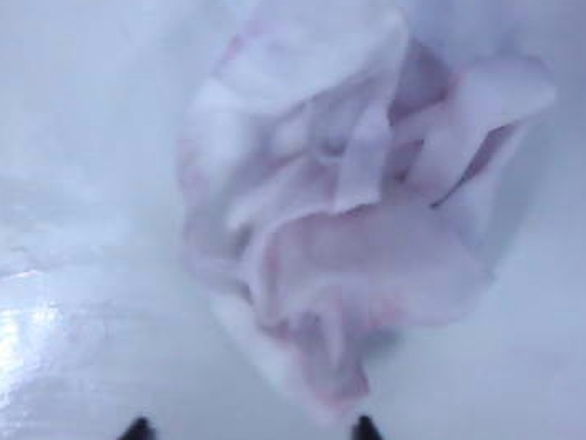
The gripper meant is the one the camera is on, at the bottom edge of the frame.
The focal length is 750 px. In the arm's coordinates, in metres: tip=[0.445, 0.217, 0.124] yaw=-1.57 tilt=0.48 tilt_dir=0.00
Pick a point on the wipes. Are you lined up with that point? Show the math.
Wipes: pixel (341, 221)
Where the gripper would land: (293, 263)
Gap right in the image ≈ 0.011 m
Gap up in the image ≈ 0.010 m
Image right, in the arm's axes = (cos(yaw), sin(yaw)) = (cos(-1.57), sin(-1.57)) = (0.001, -1.000)
Image up, in the arm's axes = (-sin(yaw), cos(yaw)) = (1.000, 0.001)
Move = gap right × image right + gap up × image up = 0.011 × (0.001, -1.000) + 0.010 × (1.000, 0.001) = (0.010, -0.011) m
Target = tip + move = (0.445, 0.217) + (0.010, -0.011) = (0.455, 0.206) m
Distance to move = √(0.010² + (-0.011)²) = 0.015 m
Lined up (within 0.02 m)? 0.015 < 0.02, so yes
